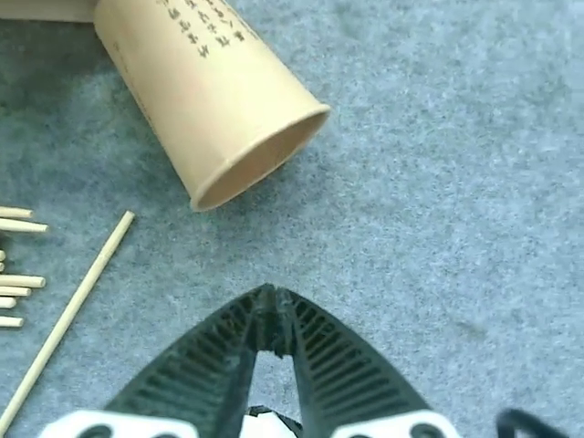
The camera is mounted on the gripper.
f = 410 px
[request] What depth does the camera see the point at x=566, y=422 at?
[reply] about 0.244 m
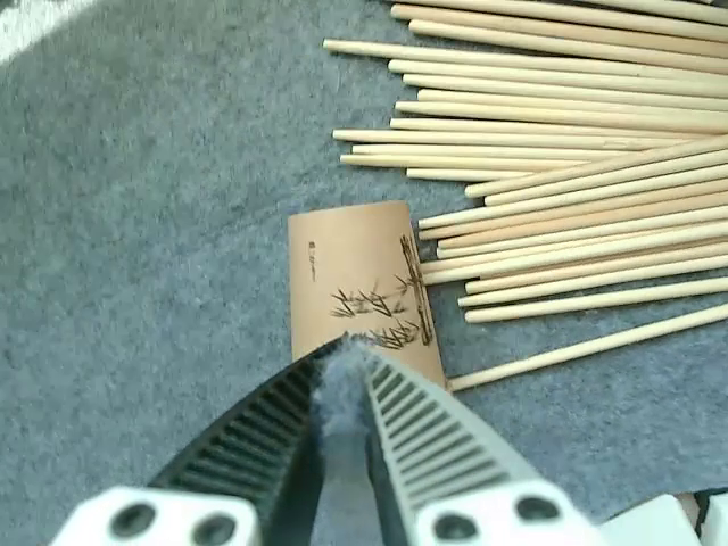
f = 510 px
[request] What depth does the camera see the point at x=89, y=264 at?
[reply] about 0.312 m
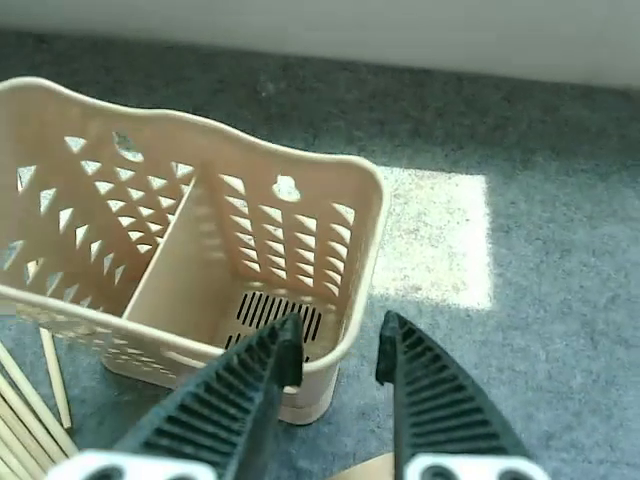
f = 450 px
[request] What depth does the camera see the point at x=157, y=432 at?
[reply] about 0.082 m
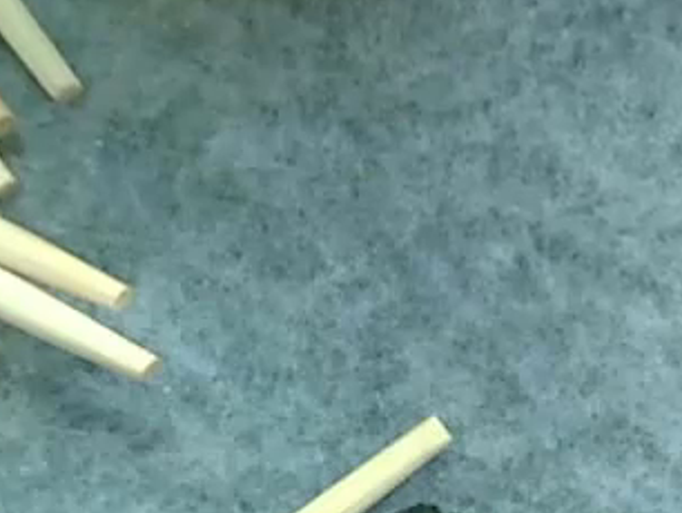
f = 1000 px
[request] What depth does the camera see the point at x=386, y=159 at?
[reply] about 0.151 m
